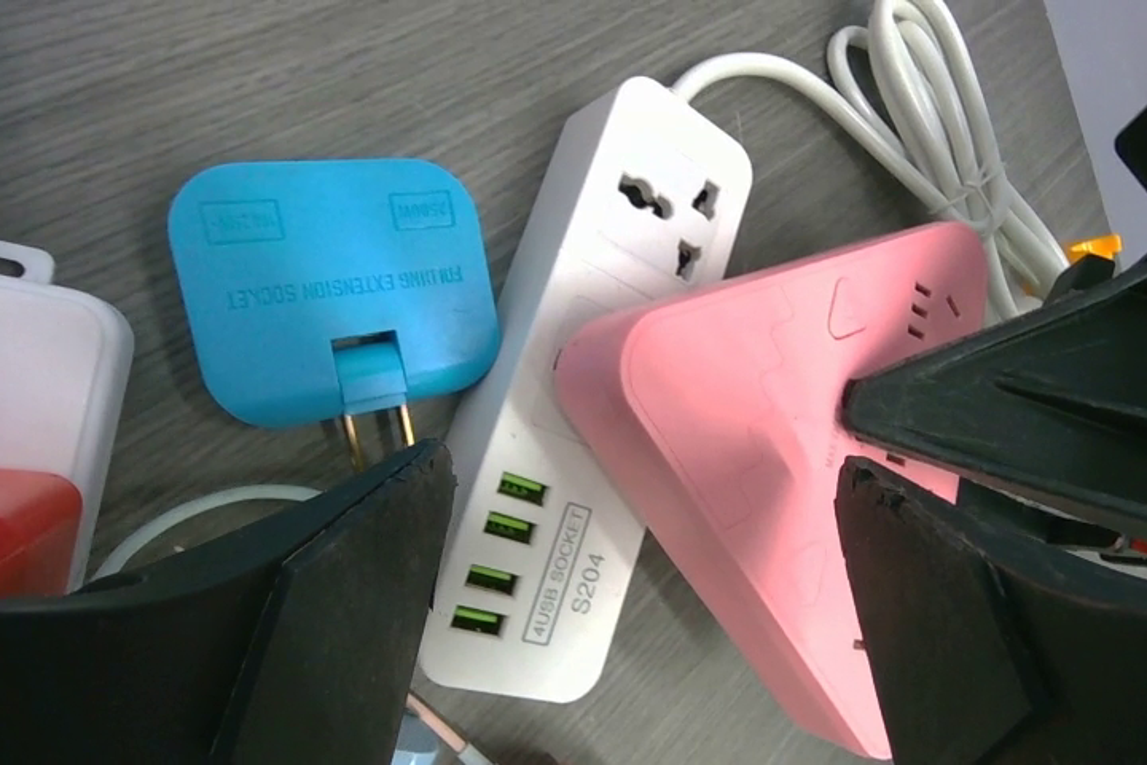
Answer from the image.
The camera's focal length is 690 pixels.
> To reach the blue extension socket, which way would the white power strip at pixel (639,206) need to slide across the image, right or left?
Left.
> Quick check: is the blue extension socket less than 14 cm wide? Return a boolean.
True
